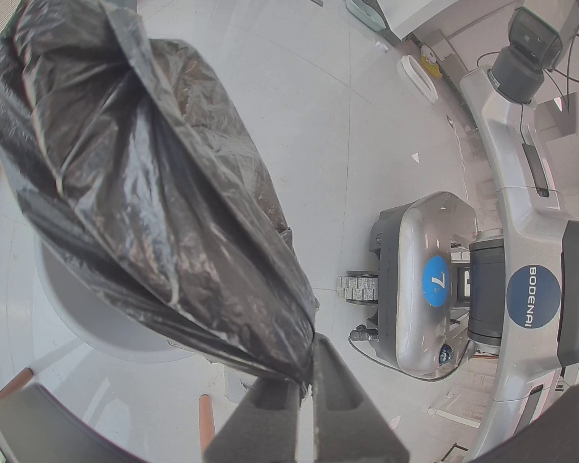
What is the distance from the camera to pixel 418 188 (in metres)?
0.799

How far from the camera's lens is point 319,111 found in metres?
0.583

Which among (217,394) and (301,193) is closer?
(217,394)

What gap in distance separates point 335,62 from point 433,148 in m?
0.825

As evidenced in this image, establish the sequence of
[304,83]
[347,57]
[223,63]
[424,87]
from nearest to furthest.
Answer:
[223,63], [304,83], [347,57], [424,87]

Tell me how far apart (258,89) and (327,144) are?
26.2cm

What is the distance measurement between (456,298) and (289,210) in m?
0.517

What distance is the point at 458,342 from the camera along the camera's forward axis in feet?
1.233

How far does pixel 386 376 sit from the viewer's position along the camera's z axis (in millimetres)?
530

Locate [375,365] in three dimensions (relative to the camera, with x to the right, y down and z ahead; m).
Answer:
(0.273, 0.432, 0.520)

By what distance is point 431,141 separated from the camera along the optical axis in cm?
103.0

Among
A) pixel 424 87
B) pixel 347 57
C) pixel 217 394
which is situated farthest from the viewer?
pixel 424 87

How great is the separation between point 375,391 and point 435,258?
50.9 centimetres

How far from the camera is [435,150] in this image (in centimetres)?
103.4

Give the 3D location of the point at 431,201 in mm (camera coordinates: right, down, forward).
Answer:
(359, -79, 427)

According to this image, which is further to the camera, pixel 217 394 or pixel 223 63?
pixel 223 63

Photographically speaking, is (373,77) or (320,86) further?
(373,77)

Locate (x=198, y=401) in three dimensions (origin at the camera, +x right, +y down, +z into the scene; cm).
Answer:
(-19.9, 35.7, 31.3)

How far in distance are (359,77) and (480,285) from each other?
3.207 feet

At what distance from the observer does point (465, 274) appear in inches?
16.30

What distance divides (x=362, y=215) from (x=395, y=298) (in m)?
0.314

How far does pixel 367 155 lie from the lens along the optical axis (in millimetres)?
656

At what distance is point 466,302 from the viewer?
404 mm
